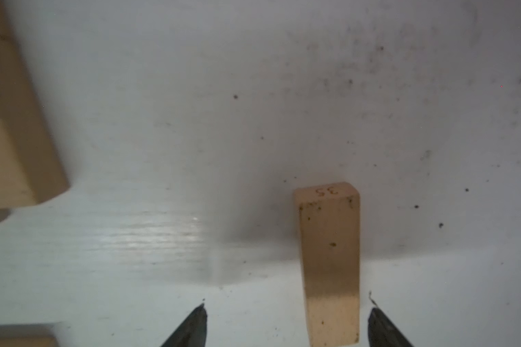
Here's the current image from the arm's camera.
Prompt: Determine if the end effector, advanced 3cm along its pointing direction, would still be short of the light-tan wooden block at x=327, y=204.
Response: no

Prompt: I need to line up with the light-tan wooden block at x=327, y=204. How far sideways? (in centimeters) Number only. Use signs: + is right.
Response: 1.6

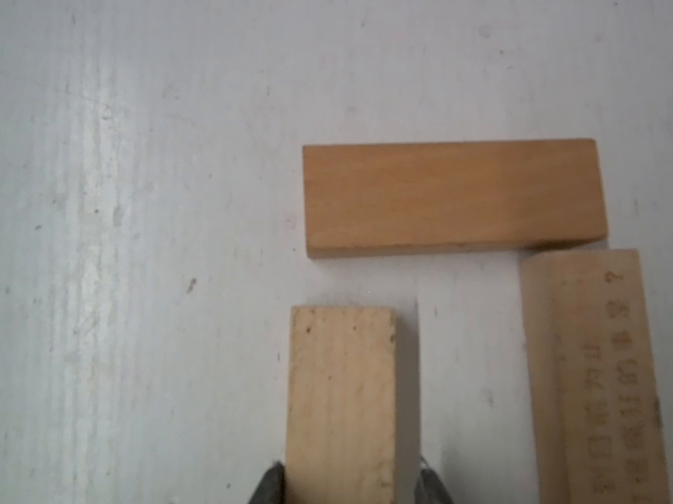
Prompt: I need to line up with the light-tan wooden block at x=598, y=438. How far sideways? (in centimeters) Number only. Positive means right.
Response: 5.8

